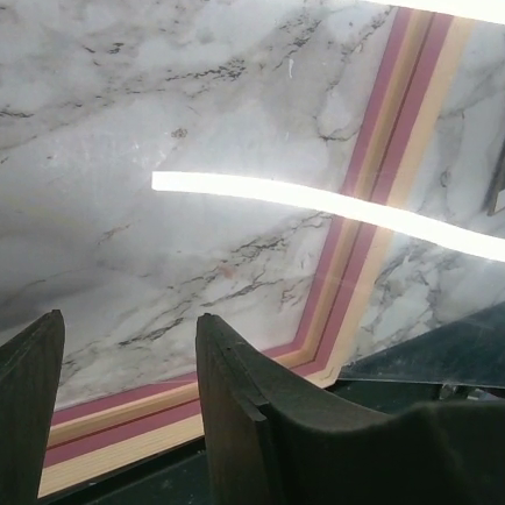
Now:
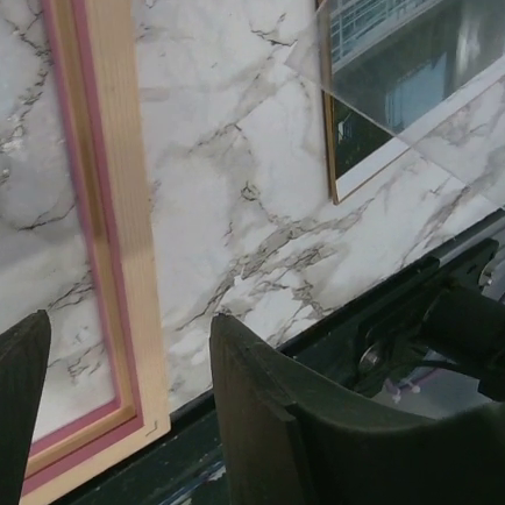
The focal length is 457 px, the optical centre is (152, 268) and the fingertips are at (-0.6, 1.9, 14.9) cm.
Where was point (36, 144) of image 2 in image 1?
[362, 65]
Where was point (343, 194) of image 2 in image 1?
[498, 208]
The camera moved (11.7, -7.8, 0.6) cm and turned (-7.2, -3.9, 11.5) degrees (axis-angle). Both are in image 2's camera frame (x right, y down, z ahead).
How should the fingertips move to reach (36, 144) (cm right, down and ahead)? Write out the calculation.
Same point in image 1: (362, 65)
Lens distortion: small
Without the rotation = (362, 65) rotated by (7.2, 3.9, -11.5) degrees = (362, -63)
Shift in x = 362 - 36 = 326 px
Pixels from centre = 362 - 152 = 210 px
Depth = (focal length × move right - pixels from centre × move ahead) / shift = (457 × 11.7 - 210 × 0.6) / 326 = (5346.9 - 126) / 326 = 5220.9 / 326 = 16.0 cm
Right of the camera = (x - centre x) × depth / focal length = (36 - 152) × 16.0 / 457 = -4.1 cm
Down from the camera = (y - centre y) × depth / focal length = (144 - 268) × 16.0 / 457 = -4.3 cm
Offset = (right, down, depth) - fingertips = (-4.1, -4.3, 16.0) - (-0.6, 1.9, 14.9) = (-3.5, -6.2, 1.1) cm
Would closing now pinch that exact spot? no
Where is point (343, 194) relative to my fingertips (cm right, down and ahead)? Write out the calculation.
Same point in image 1: (498, 208)
Lens distortion: small
Without the rotation = (498, 208) rotated by (7.2, 3.9, -11.5) degrees = (536, 65)
Shift in x = 536 - 343 = 193 px
Pixels from centre = 536 - 152 = 384 px
Depth = (focal length × move right - pixels from centre × move ahead) / shift = (457 × 11.7 - 384 × 0.6) / 193 = (5346.9 - 230.4) / 193 = 5116.5 / 193 = 26.5 cm
Right of the camera = (x - centre x) × depth / focal length = (343 - 152) × 26.5 / 457 = 11.1 cm
Down from the camera = (y - centre y) × depth / focal length = (194 - 268) × 26.5 / 457 = -4.3 cm
Offset = (right, down, depth) - fingertips = (11.1, -4.3, 26.5) - (-0.6, 1.9, 14.9) = (11.7, -6.2, 11.6) cm
Would closing now pinch that exact spot? no
